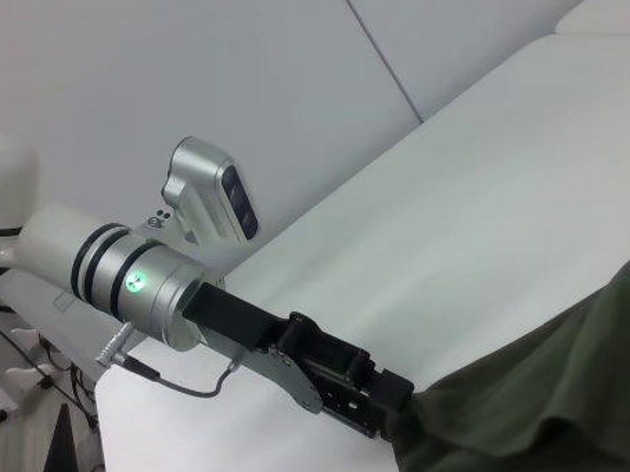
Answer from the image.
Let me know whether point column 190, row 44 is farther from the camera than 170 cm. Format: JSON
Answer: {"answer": false}
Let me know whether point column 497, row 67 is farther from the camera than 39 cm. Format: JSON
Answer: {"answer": true}
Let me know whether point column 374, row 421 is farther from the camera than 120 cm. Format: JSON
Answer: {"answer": false}
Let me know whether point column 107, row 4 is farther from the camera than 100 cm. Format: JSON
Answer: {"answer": false}
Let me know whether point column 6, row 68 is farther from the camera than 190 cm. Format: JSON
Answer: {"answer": false}
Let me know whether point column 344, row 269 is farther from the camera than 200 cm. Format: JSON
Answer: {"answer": false}
